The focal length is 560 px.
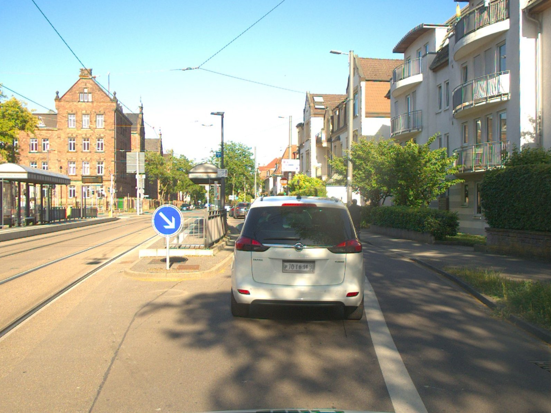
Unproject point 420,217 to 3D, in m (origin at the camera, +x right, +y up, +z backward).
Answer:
(5.61, -0.41, -21.62)

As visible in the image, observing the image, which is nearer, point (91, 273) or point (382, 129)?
point (91, 273)

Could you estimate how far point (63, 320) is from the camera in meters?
7.37

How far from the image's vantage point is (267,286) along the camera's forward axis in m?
6.90

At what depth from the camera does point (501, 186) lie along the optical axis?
50.5 ft

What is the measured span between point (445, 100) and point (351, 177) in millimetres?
6529

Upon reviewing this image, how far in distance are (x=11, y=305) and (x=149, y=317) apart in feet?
8.38

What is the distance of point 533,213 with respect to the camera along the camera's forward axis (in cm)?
1407

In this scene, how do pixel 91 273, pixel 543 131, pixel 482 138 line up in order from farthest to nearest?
1. pixel 482 138
2. pixel 543 131
3. pixel 91 273

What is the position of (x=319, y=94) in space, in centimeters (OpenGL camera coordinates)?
(522, 1271, -6640)

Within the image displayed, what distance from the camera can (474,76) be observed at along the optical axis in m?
26.2

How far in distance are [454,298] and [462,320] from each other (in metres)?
1.78

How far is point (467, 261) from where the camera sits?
14.2 meters

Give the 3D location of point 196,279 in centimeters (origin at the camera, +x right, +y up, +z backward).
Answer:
(-162, -142, -1134)

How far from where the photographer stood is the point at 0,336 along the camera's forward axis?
666 cm

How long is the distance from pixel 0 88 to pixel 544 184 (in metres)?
50.6

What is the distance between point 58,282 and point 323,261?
20.9 feet

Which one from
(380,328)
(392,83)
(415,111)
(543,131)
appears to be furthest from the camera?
(392,83)

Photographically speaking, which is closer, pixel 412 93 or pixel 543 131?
pixel 543 131

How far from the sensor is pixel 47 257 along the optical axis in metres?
16.0

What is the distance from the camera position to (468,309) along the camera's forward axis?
27.9ft

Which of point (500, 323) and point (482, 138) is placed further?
point (482, 138)

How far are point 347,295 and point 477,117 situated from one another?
21.4m
